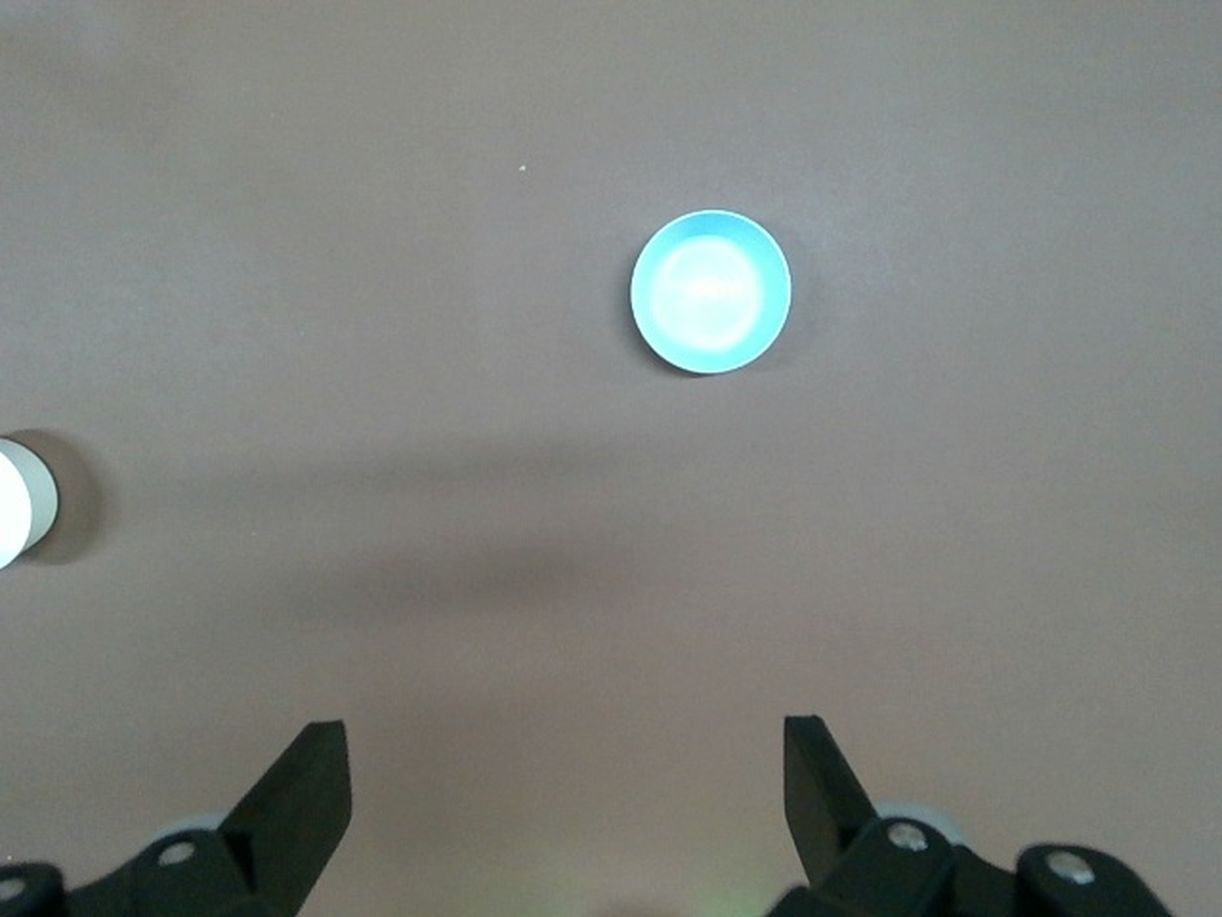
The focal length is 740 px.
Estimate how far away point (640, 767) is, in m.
0.67
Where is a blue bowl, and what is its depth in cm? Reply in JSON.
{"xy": [711, 277], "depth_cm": 58.9}
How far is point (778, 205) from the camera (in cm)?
58.2
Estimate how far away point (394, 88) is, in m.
0.58
